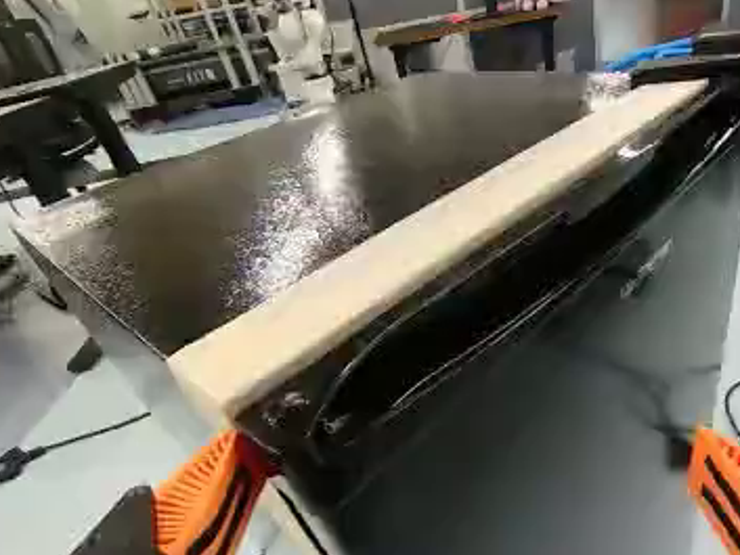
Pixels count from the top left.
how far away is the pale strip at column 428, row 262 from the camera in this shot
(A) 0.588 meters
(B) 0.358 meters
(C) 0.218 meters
(C) 0.218 meters
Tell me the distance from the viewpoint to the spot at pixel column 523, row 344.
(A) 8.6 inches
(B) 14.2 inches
(A) 8.6 inches
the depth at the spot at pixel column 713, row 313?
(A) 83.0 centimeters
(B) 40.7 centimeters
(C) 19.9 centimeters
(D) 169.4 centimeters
(B) 40.7 centimeters
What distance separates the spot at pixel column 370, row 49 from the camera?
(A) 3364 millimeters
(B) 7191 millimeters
(A) 3364 millimeters
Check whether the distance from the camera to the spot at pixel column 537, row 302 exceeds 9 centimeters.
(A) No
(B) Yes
(B) Yes
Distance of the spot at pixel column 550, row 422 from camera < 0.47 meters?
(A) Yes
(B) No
(A) Yes
